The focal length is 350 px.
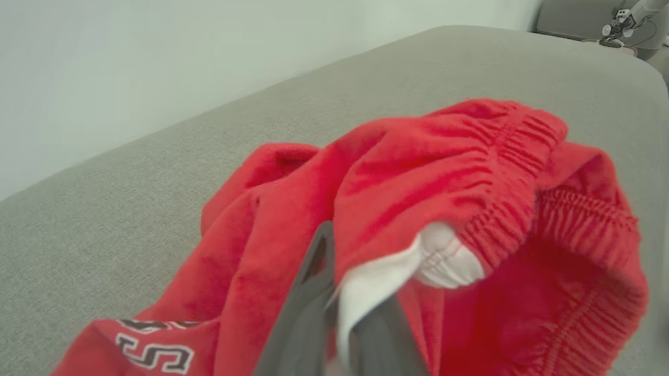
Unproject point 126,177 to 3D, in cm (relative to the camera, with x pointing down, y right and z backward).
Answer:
(-0.7, -15.0, -26.2)

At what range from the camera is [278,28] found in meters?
0.513

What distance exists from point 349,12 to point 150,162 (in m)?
0.436

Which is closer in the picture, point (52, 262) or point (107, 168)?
point (52, 262)

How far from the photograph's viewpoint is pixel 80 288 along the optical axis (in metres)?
0.185

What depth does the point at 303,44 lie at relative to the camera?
549 mm

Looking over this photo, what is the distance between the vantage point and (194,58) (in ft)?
1.482

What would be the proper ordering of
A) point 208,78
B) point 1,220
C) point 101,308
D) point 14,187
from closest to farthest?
point 101,308, point 1,220, point 14,187, point 208,78

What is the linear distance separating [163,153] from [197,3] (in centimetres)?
23.0

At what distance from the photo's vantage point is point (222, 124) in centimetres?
32.7

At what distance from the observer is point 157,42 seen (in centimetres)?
41.8

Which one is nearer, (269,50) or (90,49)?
(90,49)

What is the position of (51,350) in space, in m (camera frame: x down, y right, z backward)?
(0.075, -0.132, -0.159)

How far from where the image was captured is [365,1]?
595mm

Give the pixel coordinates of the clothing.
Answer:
(440,173)

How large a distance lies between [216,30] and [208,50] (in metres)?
0.026

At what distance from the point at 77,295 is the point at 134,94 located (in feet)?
1.025

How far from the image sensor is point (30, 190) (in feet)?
0.864
